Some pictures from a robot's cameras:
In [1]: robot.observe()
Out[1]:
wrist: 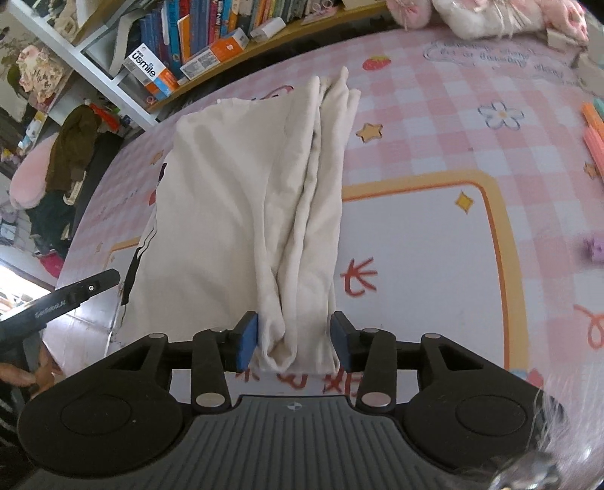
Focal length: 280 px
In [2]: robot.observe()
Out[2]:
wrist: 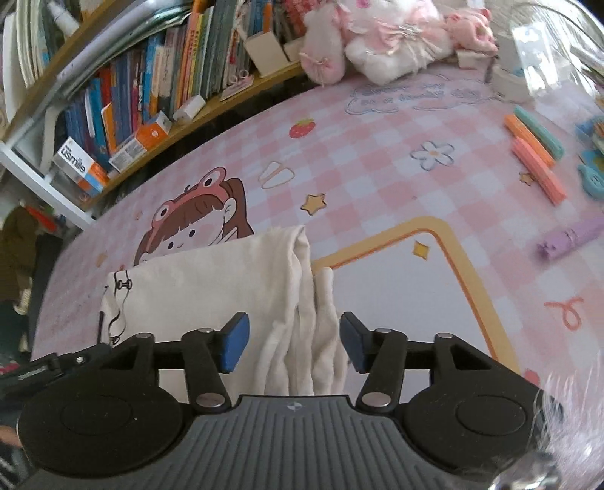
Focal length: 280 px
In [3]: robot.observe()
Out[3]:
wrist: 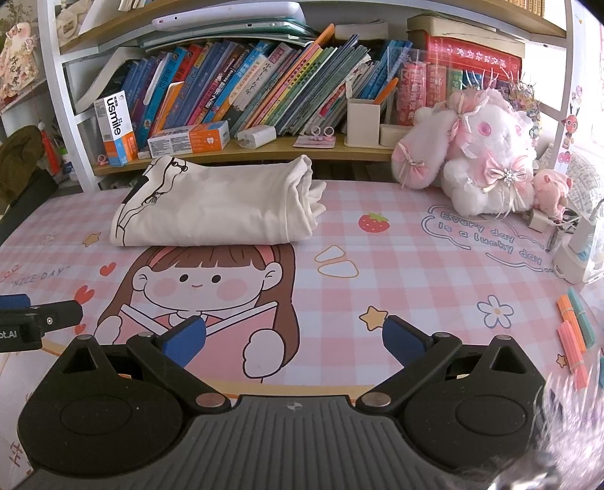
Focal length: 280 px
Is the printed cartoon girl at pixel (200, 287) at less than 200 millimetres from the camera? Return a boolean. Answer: false
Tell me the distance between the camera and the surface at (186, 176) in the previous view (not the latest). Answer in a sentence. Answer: The camera is separated from the surface at (186, 176) in the previous view (not the latest) by 417 millimetres.
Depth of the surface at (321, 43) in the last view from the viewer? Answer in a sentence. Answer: The image puts the surface at (321, 43) in the last view at a depth of 374 millimetres.
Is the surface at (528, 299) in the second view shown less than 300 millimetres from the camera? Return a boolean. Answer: true
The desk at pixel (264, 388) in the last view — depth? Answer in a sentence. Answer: Relative to the camera, the desk at pixel (264, 388) in the last view sits at a depth of 188 millimetres.
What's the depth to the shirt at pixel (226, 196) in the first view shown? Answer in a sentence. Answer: From the look of it, the shirt at pixel (226, 196) in the first view shown is 208 millimetres from the camera.
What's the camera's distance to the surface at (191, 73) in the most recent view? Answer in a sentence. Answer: Measured from the camera, the surface at (191, 73) in the most recent view is 410 millimetres away.
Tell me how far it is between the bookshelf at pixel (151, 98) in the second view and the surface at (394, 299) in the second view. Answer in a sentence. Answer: The distance of the bookshelf at pixel (151, 98) in the second view from the surface at (394, 299) in the second view is about 550 millimetres.
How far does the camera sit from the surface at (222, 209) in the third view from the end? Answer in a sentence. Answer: From the look of it, the surface at (222, 209) in the third view from the end is 203 millimetres from the camera.
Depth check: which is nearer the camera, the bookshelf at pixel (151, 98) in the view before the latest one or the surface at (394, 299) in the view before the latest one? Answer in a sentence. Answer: From the camera's viewpoint, the closer of the bookshelf at pixel (151, 98) in the view before the latest one and the surface at (394, 299) in the view before the latest one is the surface at (394, 299) in the view before the latest one.
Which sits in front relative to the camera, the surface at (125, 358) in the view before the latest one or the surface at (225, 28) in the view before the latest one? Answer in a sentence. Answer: Looking at the surface at (125, 358) in the view before the latest one and the surface at (225, 28) in the view before the latest one, the camera sits closer to the surface at (125, 358) in the view before the latest one.
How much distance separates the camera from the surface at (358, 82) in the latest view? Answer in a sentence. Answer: The surface at (358, 82) in the latest view is at a depth of 395 millimetres.
